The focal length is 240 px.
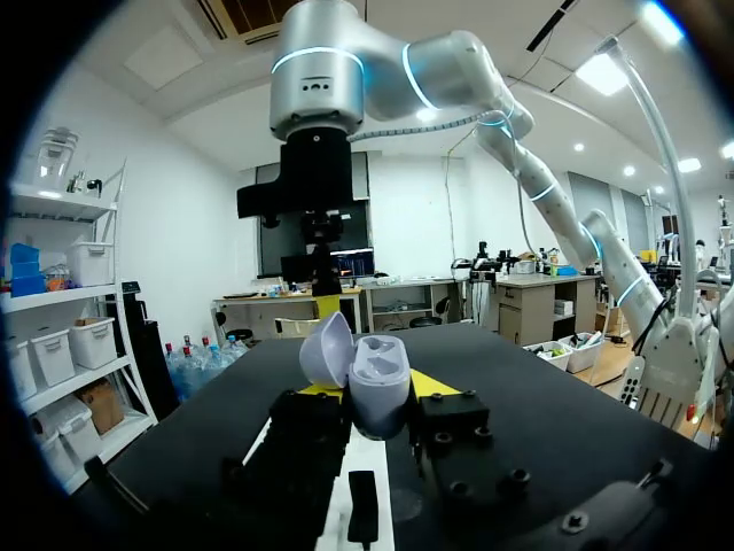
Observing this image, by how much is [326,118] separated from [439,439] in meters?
0.231

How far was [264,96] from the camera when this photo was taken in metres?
1.423

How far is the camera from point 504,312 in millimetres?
1826

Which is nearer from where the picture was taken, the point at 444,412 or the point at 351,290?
the point at 444,412

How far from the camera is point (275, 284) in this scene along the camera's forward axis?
2920 millimetres

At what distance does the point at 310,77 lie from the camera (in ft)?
0.484

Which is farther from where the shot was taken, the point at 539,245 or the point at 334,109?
the point at 539,245

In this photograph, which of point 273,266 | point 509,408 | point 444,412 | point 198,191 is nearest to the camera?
point 444,412

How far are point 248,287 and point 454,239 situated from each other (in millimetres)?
2746

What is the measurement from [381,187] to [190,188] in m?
2.273

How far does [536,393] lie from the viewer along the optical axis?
277mm

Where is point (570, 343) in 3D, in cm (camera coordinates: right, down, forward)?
(148.3, 48.9, 137.8)

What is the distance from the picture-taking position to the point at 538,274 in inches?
81.46

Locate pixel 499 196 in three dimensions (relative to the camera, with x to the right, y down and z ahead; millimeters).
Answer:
(1612, -1109, 2788)

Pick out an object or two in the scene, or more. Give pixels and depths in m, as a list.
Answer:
- lid (325, 350): 0.095 m

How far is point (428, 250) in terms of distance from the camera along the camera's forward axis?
291.2 centimetres

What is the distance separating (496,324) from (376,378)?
2.207 m

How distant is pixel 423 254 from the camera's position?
2.911m
